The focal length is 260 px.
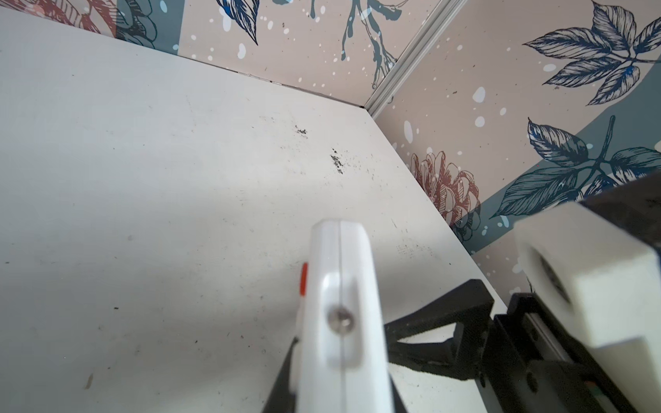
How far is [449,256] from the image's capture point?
573 mm

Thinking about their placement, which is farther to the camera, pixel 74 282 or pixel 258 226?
pixel 258 226

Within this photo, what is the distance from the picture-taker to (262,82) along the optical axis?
549 millimetres

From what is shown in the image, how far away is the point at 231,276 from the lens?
0.922 ft

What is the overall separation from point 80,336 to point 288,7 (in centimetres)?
56.4

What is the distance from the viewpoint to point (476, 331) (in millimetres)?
158

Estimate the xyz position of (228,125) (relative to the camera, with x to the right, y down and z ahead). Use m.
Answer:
(-0.160, -0.119, 0.409)

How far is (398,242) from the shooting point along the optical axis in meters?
0.493

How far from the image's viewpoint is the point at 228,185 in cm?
34.5

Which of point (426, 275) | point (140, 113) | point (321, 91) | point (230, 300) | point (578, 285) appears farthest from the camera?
point (321, 91)

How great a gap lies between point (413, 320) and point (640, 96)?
2.068 feet

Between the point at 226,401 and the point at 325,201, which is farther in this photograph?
the point at 325,201

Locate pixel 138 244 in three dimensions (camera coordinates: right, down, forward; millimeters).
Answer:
(-179, 33, 247)

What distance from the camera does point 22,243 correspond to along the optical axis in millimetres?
203

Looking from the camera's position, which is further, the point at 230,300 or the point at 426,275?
the point at 426,275

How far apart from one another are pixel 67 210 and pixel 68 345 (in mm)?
108

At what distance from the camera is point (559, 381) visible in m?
0.112

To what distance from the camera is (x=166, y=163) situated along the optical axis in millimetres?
311

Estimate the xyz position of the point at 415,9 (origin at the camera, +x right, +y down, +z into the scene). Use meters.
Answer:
(0.215, -0.467, 0.648)

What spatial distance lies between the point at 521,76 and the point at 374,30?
354 mm

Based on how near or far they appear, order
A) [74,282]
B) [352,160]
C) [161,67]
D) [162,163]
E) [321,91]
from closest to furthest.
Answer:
[74,282] < [162,163] < [161,67] < [352,160] < [321,91]

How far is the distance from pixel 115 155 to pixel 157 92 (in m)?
0.130

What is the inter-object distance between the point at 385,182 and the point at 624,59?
471mm
